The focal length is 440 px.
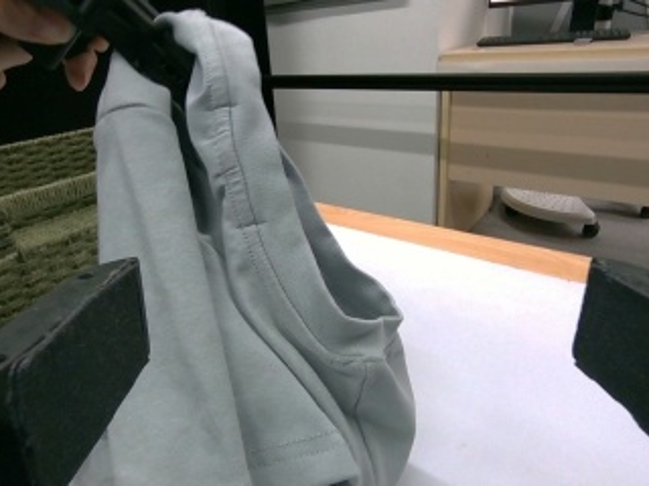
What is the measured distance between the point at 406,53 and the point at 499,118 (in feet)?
1.178

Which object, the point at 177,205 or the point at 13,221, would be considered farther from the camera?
the point at 13,221

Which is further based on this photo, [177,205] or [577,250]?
[577,250]

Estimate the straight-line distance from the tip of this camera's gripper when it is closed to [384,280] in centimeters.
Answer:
31.5

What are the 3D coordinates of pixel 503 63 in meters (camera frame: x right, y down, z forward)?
(0.519, -0.519, 1.273)

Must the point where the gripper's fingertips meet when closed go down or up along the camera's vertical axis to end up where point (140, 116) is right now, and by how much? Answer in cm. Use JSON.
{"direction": "up", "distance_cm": 6.1}

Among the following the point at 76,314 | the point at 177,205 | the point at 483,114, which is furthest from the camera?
the point at 483,114

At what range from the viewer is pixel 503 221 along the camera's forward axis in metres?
1.860

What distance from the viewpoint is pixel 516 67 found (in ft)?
4.143

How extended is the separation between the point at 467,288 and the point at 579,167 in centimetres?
109.4

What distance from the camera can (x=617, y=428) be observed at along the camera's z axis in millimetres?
256

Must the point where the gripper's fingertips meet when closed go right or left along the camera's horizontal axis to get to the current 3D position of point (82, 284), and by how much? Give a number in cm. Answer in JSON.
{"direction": "left", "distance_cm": 5.1}

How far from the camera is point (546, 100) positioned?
4.108ft

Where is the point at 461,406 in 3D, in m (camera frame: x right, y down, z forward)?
(0.086, 0.103, 0.279)

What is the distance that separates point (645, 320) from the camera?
0.076 m

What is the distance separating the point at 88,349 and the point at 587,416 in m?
0.290

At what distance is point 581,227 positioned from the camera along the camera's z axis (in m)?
1.699

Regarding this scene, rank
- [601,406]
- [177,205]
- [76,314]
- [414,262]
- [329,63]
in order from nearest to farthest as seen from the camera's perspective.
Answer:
[76,314]
[177,205]
[601,406]
[414,262]
[329,63]

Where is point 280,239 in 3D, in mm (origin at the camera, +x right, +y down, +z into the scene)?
(-19, -1, 190)

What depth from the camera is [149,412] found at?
0.509 feet

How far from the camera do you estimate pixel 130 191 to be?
18.1 cm

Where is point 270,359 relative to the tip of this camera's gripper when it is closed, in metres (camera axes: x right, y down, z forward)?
(-0.030, 0.043, 0.073)

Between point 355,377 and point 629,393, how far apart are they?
0.409 feet

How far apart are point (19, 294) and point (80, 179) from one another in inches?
4.48

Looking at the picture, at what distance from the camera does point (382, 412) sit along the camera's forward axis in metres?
0.202

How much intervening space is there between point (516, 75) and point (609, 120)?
1.229ft

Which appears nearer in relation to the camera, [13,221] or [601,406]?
[601,406]
